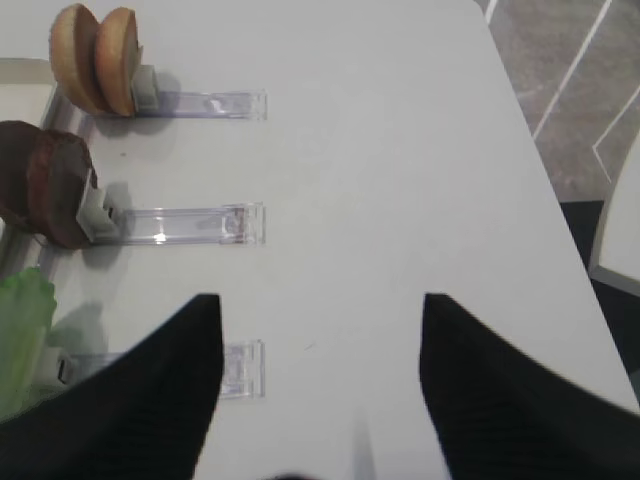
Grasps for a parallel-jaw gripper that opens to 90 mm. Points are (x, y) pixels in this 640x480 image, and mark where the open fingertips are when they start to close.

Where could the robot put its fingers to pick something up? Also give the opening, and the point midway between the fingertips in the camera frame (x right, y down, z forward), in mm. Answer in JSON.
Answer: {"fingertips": [[17, 176], [103, 179]], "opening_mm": 61, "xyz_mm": [-192, -34, 360]}

